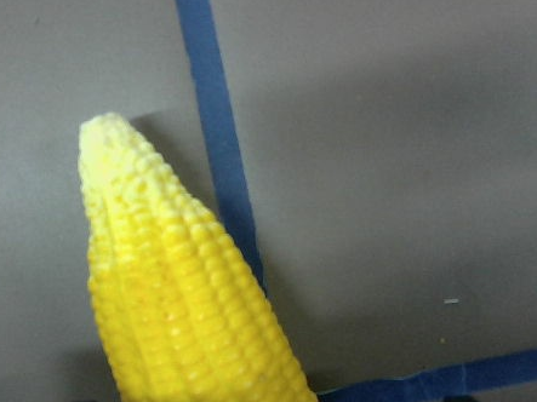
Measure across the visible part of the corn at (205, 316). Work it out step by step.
Real size ~ 4.2 cm
Edge pixels: (110, 360), (262, 291)
Size in pixels = sqrt((262 - 110)**2 + (360 - 291)**2) = 167 px
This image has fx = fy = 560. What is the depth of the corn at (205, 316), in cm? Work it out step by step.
Distance from the camera = focal length * real size / size in pixels = 560 * 4.2 / 167 = 14.1 cm
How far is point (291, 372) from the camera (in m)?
0.142
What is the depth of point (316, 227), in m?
0.171
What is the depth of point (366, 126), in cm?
16.8
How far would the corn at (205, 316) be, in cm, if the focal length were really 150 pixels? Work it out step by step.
Distance from the camera = focal length * real size / size in pixels = 150 * 4.2 / 167 = 3.8 cm
